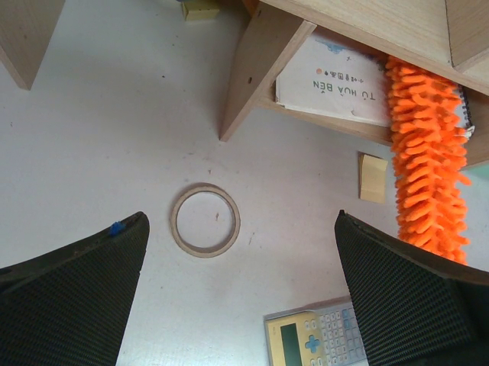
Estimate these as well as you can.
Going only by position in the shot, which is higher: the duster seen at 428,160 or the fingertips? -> the duster seen at 428,160
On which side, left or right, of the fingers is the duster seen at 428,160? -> right
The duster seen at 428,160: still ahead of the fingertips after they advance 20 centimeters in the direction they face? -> no
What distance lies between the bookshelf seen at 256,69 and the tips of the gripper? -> about 21.7 centimeters
